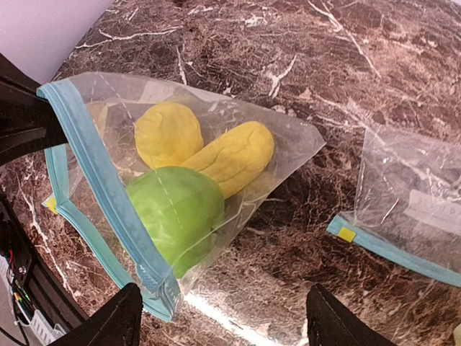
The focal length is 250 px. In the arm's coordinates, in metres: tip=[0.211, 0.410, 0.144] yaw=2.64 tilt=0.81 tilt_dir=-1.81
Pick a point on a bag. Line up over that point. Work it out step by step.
Bag: pixel (405, 216)
Going straight down, the gripper lands at: (261, 273)
Error right in the image ≈ 0.143 m
Error up in the image ≈ 0.041 m
Image right, in the arm's axes = (cos(yaw), sin(yaw)) = (cos(2.64), sin(2.64)) = (-0.877, 0.481)
Image up, in the arm's axes = (-sin(yaw), cos(yaw)) = (-0.481, -0.877)
Move = error right × image right + error up × image up = 0.143 × (-0.877, 0.481) + 0.041 × (-0.481, -0.877) = (-0.145, 0.033) m
Goal = tip + move = (0.211, 0.410) + (-0.145, 0.033) = (0.066, 0.443) m
Length of the move = √((-0.145)² + 0.033²) = 0.149 m
Lined up to begin with (within 0.02 m)? 0.149 ≥ 0.02, so no
